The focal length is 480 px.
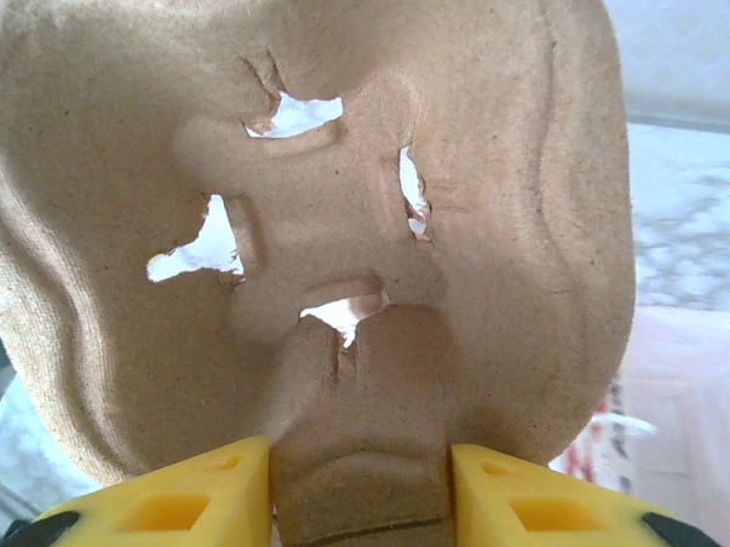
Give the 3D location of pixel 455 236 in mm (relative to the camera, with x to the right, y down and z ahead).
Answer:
(19, -8, 103)

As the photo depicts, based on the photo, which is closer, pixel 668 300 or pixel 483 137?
pixel 483 137

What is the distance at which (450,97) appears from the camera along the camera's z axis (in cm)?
8.9

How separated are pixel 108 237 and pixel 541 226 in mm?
75

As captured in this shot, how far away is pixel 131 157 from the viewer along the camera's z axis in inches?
3.51

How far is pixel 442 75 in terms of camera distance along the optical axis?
0.290 ft

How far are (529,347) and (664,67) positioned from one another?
59.6 centimetres

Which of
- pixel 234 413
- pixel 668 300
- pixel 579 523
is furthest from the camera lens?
pixel 668 300

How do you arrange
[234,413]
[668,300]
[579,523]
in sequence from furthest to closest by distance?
[668,300] → [234,413] → [579,523]

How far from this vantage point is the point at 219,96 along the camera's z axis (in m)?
0.090

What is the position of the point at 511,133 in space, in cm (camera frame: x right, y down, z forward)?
(2.3, -2.2, 7.6)

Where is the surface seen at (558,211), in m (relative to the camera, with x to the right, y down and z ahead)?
(0.030, -0.010, 0.074)

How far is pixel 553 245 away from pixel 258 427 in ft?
0.215

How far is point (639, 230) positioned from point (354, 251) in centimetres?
51.6

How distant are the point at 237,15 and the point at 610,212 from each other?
65 mm

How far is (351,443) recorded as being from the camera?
0.282ft

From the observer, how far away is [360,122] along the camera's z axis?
110 mm

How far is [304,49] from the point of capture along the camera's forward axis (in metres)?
0.083

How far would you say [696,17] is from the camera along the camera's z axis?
47.4 centimetres

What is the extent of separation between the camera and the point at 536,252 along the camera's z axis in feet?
0.253

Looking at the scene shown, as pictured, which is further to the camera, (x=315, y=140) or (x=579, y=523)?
(x=315, y=140)
